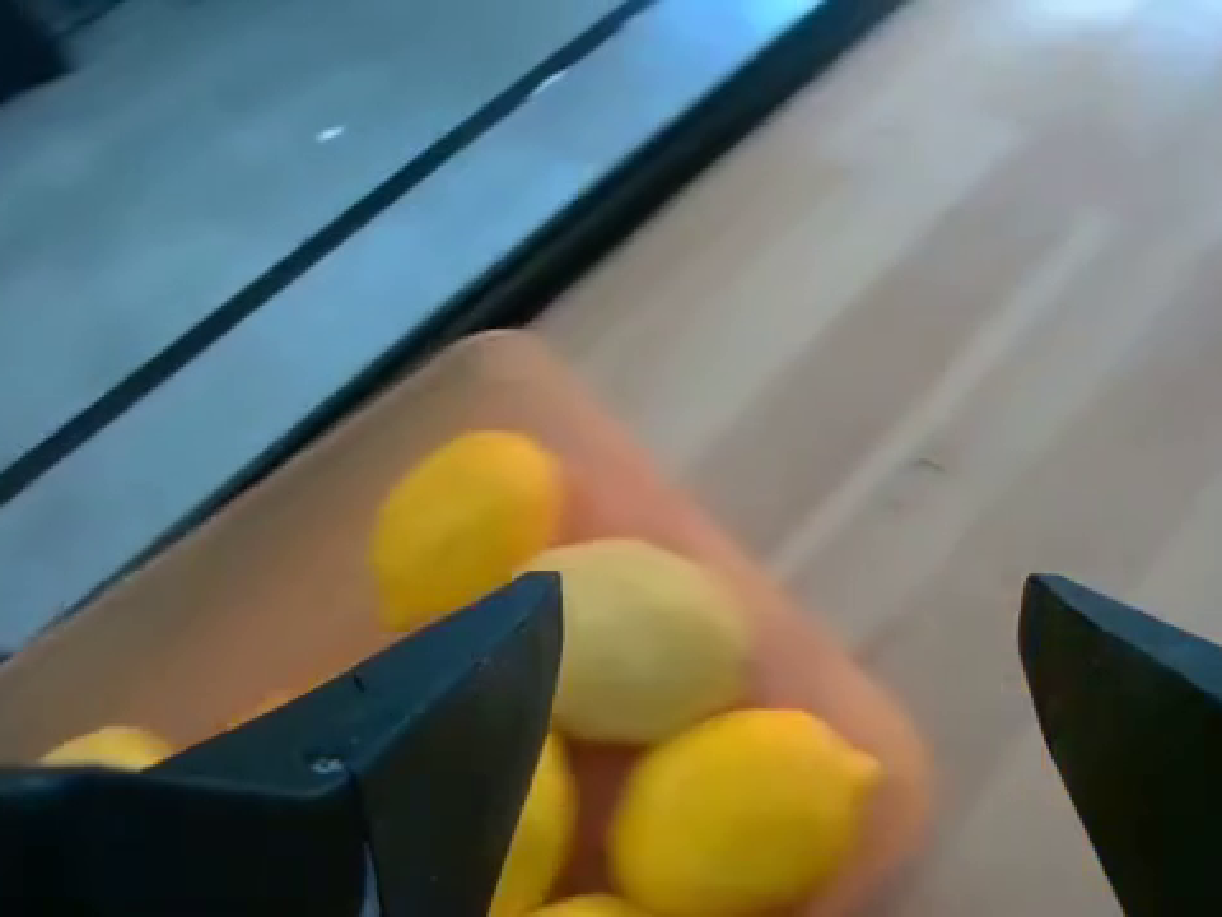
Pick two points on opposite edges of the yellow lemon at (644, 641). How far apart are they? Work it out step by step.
Physical span: about 5.4 cm
Edge pixels: (629, 540), (660, 739)
Apparent span = sqrt((660 - 629)^2 + (739 - 540)^2) = 201 px
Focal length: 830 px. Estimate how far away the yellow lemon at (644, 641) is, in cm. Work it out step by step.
Depth = focal length * physical span / apparent span = 830 * 5.4 / 201 = 22.3 cm
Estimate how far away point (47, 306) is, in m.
1.645
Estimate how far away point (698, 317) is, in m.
0.333
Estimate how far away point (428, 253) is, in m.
1.589
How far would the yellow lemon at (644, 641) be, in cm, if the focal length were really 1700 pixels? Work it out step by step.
Depth = focal length * physical span / apparent span = 1700 * 5.4 / 201 = 45.7 cm
